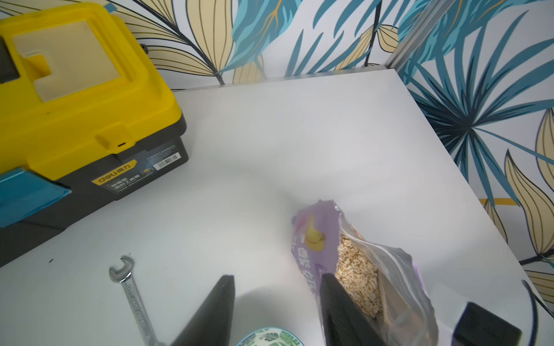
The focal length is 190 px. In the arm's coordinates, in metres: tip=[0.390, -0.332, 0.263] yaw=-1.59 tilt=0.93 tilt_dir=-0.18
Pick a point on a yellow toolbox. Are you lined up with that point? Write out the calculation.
Yellow toolbox: pixel (93, 125)
Going straight down, the gripper lands at: (245, 272)
Gap right in the image ≈ -0.169 m
Gap up in the image ≈ 0.128 m
Image right, in the arm's axes = (cos(yaw), sin(yaw)) = (cos(-1.59), sin(-1.59)) = (-0.019, -1.000)
Image up, in the arm's axes = (-sin(yaw), cos(yaw)) = (1.000, -0.019)
Move = gap right × image right + gap up × image up = -0.169 × (-0.019, -1.000) + 0.128 × (1.000, -0.019) = (0.131, 0.167) m
New position = tip + move = (0.390, -0.332) + (0.131, 0.167) = (0.521, -0.165) m
Length of the move = √(0.131² + 0.167²) = 0.212 m
Lined up (within 0.02 m)? 0.212 ≥ 0.02, so no
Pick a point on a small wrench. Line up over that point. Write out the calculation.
Small wrench: pixel (122, 276)
Going straight down, the gripper lands at: (245, 272)
Gap right in the image ≈ -0.177 m
Gap up in the image ≈ -0.004 m
Image right, in the arm's axes = (cos(yaw), sin(yaw)) = (cos(-1.59), sin(-1.59)) = (-0.019, -1.000)
Image up, in the arm's axes = (-sin(yaw), cos(yaw)) = (1.000, -0.019)
Move = gap right × image right + gap up × image up = -0.177 × (-0.019, -1.000) + (-0.004) × (1.000, -0.019) = (-0.001, 0.177) m
New position = tip + move = (0.390, -0.332) + (-0.001, 0.177) = (0.389, -0.155) m
Length of the move = √((-0.001)² + 0.177²) = 0.177 m
Already lined up (within 0.02 m)? 0.177 ≥ 0.02, so no
